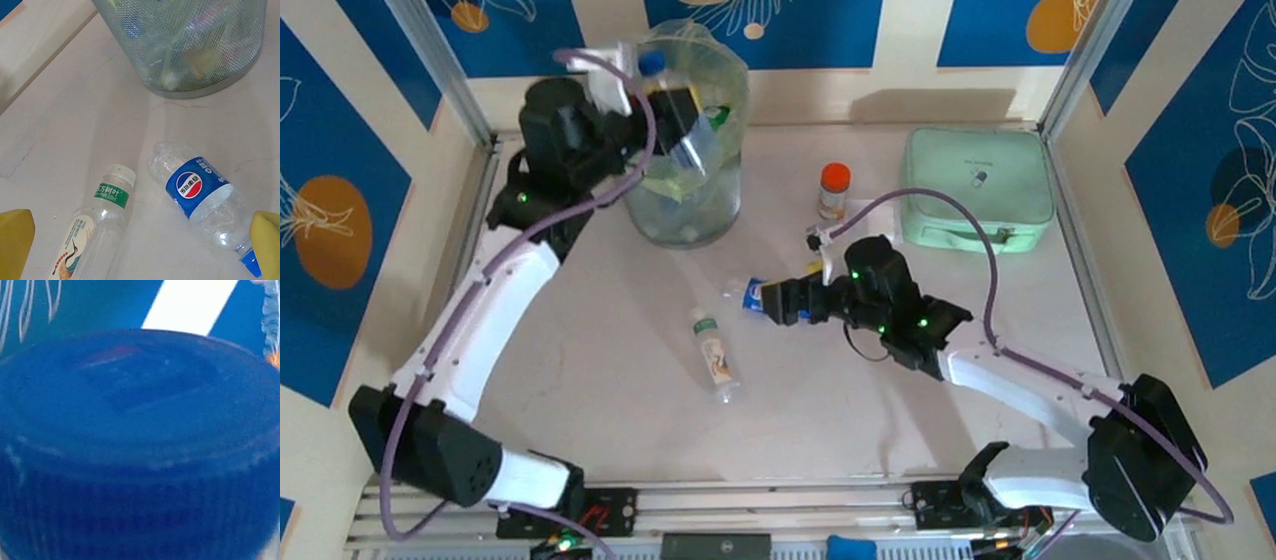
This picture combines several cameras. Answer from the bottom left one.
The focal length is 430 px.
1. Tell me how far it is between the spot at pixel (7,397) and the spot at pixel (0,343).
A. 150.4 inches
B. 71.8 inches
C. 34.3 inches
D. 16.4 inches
D
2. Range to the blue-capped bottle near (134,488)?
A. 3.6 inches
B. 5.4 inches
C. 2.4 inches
C
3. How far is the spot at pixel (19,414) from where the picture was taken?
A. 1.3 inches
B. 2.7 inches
B
